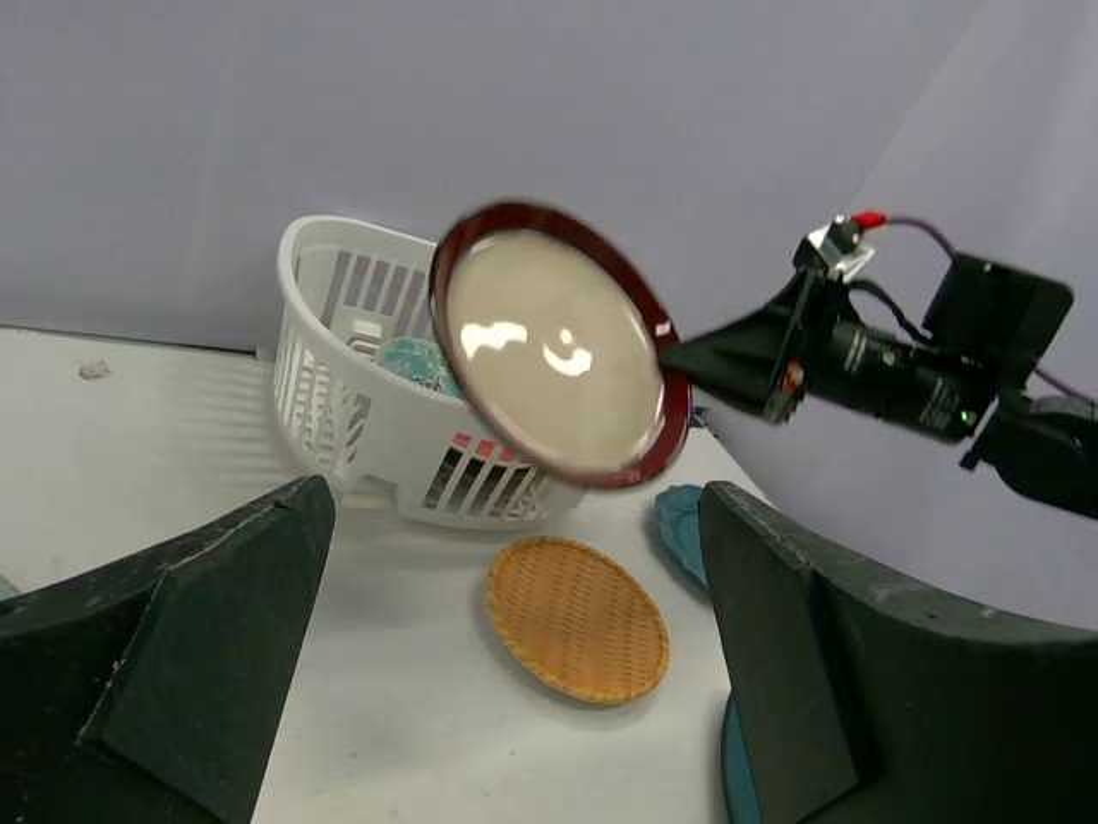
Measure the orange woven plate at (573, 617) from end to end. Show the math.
Physical span ≈ 17.3 cm
Opposite edges: (500, 558), (656, 683)
Apparent span = √((656 − 500)² + (683 − 558)²) = 200 px
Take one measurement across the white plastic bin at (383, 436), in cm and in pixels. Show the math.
Physical span ≈ 33.6 cm
Opposite edges: (289, 227), (473, 527)
Apparent span = √((473 − 289)² + (527 − 227)²) = 352 px
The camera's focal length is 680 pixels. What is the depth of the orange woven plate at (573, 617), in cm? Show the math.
Distance from the camera = focal length × physical span ÷ apparent span = 680 × 17.3 ÷ 200 = 58.8 cm
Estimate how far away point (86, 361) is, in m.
0.628
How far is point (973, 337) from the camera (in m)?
0.404
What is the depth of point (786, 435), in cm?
103.0
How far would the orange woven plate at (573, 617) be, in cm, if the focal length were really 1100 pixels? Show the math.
Distance from the camera = focal length × physical span ÷ apparent span = 1100 × 17.3 ÷ 200 = 95.2 cm
